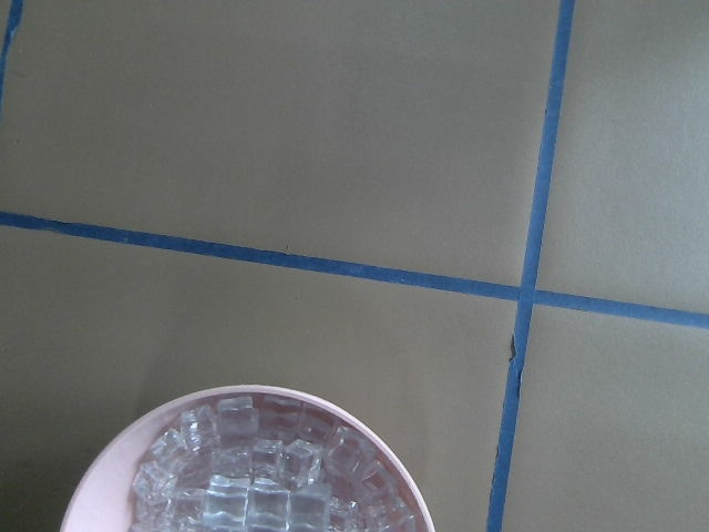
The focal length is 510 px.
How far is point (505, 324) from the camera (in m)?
0.362
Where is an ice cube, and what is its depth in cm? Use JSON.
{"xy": [237, 420], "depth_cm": 31.4}
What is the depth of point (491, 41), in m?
0.371
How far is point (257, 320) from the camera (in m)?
0.367
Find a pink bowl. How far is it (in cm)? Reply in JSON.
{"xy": [102, 503], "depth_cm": 29.2}
